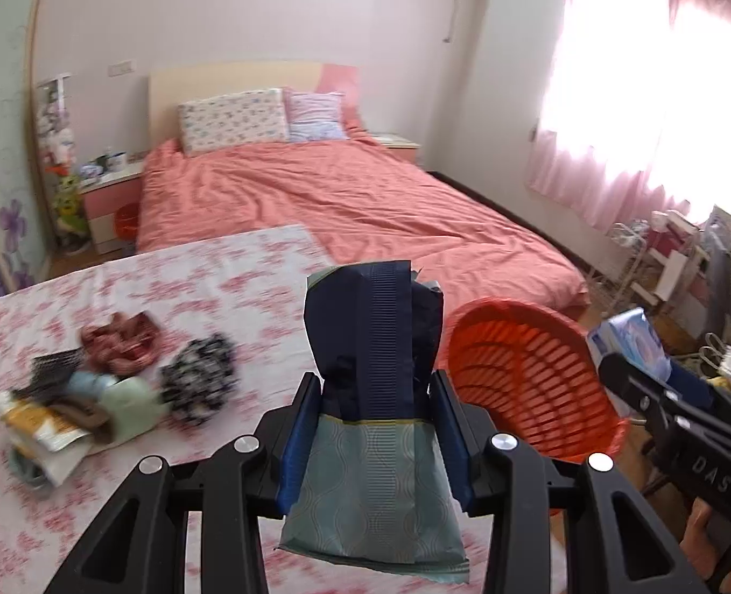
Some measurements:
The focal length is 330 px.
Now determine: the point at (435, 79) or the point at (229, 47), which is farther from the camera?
point at (435, 79)
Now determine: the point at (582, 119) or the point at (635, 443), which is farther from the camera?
point at (582, 119)
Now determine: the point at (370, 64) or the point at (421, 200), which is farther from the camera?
point at (370, 64)
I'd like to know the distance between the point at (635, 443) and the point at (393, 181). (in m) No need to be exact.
1.7
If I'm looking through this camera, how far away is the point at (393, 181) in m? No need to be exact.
1.6
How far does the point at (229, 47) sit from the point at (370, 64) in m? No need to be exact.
1.1
